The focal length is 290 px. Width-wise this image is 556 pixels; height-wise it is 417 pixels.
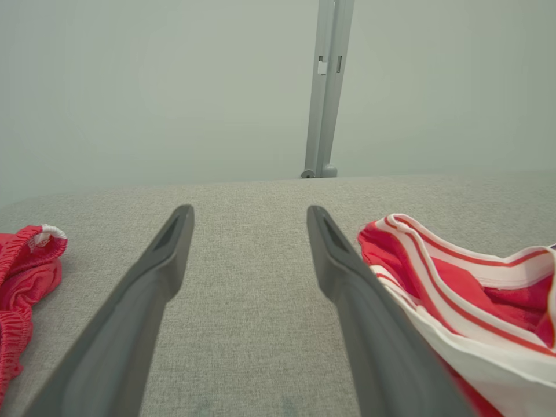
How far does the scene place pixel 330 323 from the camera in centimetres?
21.1

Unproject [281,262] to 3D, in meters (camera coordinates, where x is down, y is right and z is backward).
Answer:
(0.047, 0.002, -0.257)

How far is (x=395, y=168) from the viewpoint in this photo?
0.789 m

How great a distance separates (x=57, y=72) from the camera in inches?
20.17

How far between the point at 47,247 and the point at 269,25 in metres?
0.546

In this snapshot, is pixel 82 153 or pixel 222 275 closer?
pixel 222 275

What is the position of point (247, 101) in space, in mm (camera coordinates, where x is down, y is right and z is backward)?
(-239, -67, -616)

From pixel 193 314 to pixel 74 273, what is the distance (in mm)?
123

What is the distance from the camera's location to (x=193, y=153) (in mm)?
659

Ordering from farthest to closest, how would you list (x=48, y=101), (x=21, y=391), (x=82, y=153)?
(x=82, y=153), (x=48, y=101), (x=21, y=391)

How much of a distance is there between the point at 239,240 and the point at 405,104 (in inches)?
23.76

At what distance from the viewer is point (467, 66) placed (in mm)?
672

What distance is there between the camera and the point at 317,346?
7.72 inches

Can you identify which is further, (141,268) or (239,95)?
(239,95)

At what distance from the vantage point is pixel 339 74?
633mm

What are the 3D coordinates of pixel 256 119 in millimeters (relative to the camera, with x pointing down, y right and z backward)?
(-206, -48, -642)

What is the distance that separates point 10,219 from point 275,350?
0.361 metres

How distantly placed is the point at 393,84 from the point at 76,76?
69.0 centimetres

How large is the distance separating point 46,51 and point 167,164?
329mm

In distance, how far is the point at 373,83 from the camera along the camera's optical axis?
65.9 cm

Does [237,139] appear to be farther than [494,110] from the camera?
No

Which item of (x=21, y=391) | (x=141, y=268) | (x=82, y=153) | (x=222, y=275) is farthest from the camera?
(x=82, y=153)

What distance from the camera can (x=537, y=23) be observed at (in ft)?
2.113
